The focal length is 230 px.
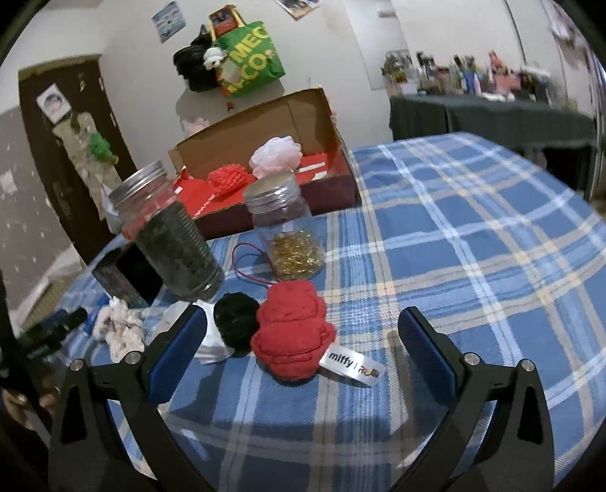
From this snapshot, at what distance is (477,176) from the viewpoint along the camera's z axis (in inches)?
8.76

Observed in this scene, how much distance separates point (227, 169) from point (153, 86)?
145.8 cm

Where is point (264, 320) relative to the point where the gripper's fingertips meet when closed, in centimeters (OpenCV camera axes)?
(-2.2, 0.8, -0.3)

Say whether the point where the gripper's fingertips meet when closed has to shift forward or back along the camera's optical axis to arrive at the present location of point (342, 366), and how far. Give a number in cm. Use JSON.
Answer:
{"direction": "back", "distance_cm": 2.7}

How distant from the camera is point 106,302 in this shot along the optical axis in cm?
24.0

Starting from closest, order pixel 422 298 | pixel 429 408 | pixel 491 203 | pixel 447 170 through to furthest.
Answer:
pixel 429 408 → pixel 422 298 → pixel 491 203 → pixel 447 170

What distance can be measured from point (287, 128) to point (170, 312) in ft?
1.33

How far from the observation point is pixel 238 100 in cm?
118.0

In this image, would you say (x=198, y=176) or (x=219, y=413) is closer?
(x=219, y=413)

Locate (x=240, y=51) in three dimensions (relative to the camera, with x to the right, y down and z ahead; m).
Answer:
(-0.299, -0.942, 0.844)

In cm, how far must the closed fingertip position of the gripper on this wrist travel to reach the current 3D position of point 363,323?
4.0

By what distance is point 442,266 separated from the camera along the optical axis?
14.5 cm

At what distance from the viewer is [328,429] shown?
0.09 m

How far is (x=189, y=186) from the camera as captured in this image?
1.578ft

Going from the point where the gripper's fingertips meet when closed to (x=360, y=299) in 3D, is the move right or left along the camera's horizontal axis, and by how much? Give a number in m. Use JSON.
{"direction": "right", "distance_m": 0.039}

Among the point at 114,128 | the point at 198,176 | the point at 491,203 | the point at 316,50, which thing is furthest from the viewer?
the point at 114,128

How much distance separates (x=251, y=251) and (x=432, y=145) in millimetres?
356

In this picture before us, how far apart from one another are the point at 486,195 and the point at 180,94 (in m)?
1.64

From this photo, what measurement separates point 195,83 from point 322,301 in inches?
54.58

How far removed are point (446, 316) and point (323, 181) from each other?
0.556 ft

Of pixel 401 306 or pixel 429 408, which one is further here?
pixel 401 306

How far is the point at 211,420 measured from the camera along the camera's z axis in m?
0.10

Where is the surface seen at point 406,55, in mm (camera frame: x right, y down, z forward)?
(606, -1067, 918)

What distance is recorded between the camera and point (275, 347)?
0.357 feet

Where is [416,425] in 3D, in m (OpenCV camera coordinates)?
(0.054, 0.086, 0.073)

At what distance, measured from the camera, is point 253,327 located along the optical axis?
0.13 metres

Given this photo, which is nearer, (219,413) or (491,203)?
(219,413)
